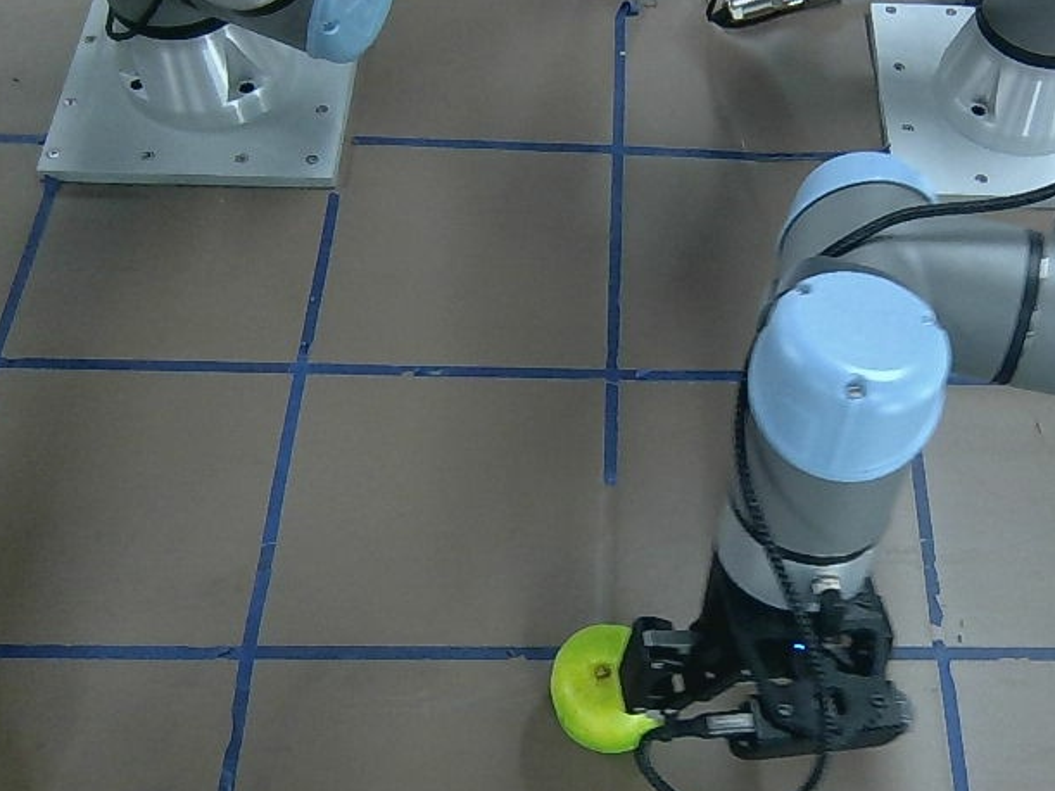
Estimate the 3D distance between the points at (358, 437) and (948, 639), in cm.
47.4
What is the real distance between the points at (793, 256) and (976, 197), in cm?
57.9
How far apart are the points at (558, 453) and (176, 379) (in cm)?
30.8
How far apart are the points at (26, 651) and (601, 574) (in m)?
0.401
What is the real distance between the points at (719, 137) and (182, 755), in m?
0.685
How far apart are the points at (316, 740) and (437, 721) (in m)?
0.081
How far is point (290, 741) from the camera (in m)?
0.810
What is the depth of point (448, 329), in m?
0.986
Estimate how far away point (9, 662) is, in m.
0.831
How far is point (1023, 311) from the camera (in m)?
0.542
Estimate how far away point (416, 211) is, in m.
1.043
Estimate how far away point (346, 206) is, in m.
1.044
